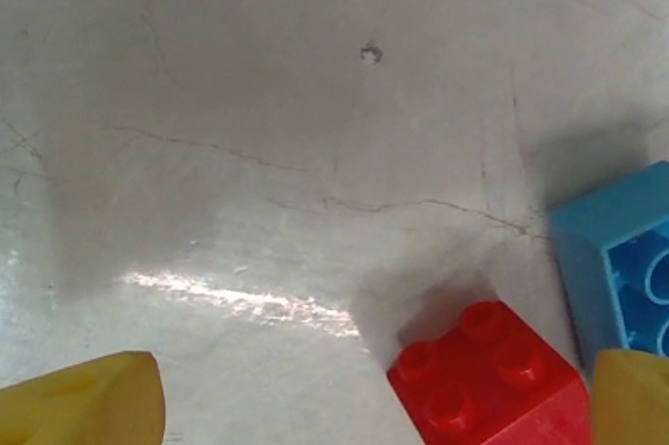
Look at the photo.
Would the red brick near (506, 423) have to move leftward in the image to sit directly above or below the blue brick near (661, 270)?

no

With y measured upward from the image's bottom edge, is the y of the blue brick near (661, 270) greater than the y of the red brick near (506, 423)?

yes

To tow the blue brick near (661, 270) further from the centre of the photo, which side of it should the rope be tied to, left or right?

right

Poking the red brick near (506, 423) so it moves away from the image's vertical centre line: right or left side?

left

